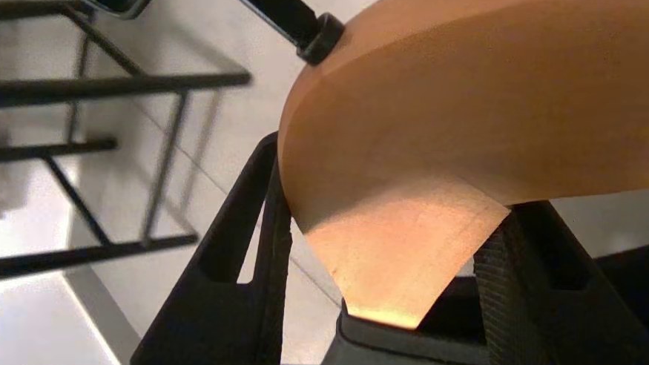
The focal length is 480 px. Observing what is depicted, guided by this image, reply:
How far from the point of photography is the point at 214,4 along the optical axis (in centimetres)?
99.6

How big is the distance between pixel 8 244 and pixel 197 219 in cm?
57.5

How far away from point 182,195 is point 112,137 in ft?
1.010

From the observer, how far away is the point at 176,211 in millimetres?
1288

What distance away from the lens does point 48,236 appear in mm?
1435

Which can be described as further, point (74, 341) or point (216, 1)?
point (74, 341)

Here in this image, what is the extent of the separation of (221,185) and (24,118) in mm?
553

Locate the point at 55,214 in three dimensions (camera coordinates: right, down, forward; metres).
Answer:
(-0.775, 0.092, 1.411)

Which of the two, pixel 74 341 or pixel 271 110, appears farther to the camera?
pixel 74 341

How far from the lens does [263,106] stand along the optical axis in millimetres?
978

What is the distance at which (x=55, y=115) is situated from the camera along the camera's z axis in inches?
49.87

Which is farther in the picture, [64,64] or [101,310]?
[101,310]

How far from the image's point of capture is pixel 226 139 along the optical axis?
3.532 feet

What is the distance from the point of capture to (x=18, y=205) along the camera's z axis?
4.307 ft

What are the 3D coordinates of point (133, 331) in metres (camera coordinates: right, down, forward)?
(-0.573, 0.446, 1.482)

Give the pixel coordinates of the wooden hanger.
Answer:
(528, 82)

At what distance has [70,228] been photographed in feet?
4.819

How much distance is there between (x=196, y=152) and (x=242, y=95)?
235mm
